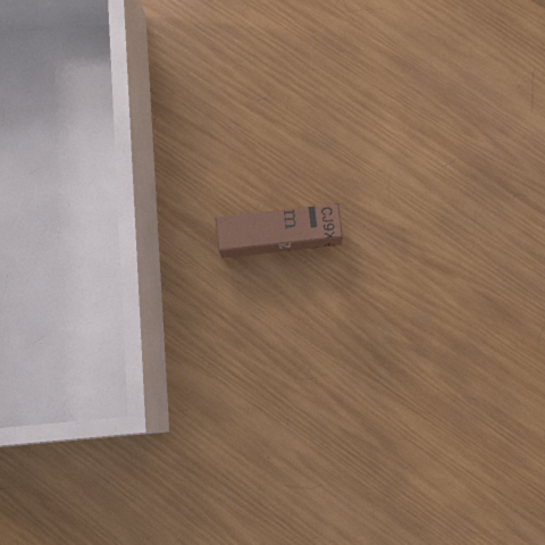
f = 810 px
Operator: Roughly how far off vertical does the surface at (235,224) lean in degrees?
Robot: 90 degrees
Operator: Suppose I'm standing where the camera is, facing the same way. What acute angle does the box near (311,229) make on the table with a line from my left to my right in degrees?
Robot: 6 degrees
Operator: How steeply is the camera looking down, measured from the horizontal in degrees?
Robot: 79 degrees
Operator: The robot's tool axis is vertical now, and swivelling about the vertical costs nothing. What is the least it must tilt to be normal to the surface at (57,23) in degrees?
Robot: 88 degrees
